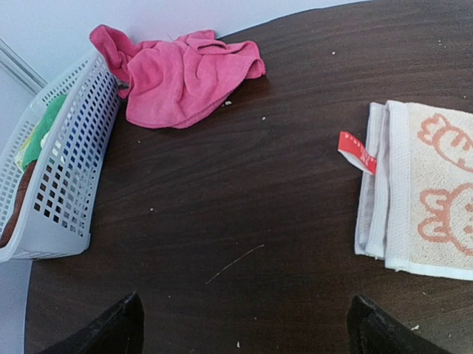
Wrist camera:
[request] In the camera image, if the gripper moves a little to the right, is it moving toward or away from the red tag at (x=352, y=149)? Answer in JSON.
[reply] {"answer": "toward"}
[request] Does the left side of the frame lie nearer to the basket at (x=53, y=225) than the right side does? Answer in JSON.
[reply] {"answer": "yes"}
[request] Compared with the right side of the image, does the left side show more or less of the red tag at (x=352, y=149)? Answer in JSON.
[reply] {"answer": "less"}
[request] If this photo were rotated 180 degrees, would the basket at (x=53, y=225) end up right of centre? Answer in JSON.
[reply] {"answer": "yes"}
